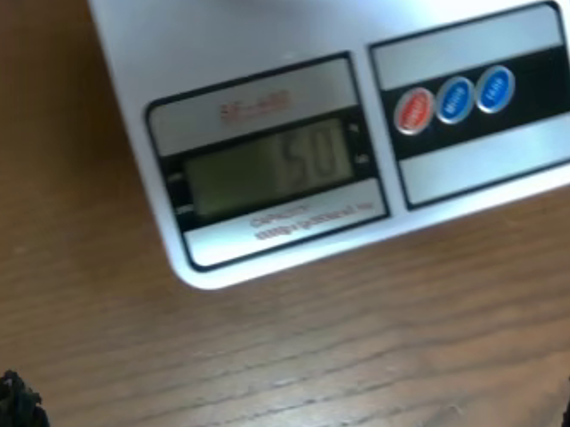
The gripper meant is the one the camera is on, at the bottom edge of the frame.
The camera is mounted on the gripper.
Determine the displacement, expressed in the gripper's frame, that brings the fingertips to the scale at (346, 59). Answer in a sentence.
The hand-frame displacement from the fingertips to the scale at (346, 59) is 0.5 inches right, 1.6 inches up and 4.4 inches forward.
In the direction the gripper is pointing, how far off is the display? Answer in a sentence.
The approach depth from the fingertips to the display is about 3.8 inches.
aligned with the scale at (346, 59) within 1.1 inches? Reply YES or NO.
NO
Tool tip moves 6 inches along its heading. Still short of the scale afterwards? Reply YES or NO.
NO
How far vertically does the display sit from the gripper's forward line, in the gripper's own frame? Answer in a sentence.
In the wrist view, the vertical jog that puts the tool tip in line with the display is 0.4 inches up.
